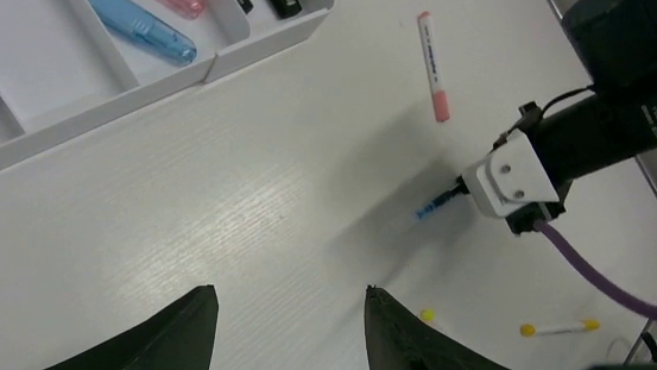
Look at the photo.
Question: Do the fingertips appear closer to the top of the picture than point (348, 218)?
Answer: No.

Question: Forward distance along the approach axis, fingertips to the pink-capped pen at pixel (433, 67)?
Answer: 38.0 cm ahead.

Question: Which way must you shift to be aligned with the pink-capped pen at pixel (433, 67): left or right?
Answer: The answer is right.

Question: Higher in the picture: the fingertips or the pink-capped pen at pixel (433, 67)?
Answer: In the picture, the pink-capped pen at pixel (433, 67) appears higher than the fingertips.

